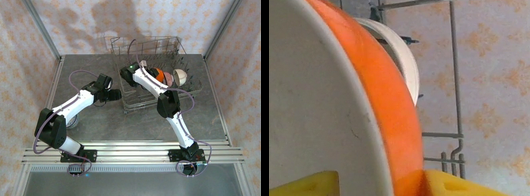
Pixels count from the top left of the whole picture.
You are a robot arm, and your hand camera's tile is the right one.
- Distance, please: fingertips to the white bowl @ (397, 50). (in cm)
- 16.9 cm from the fingertips.
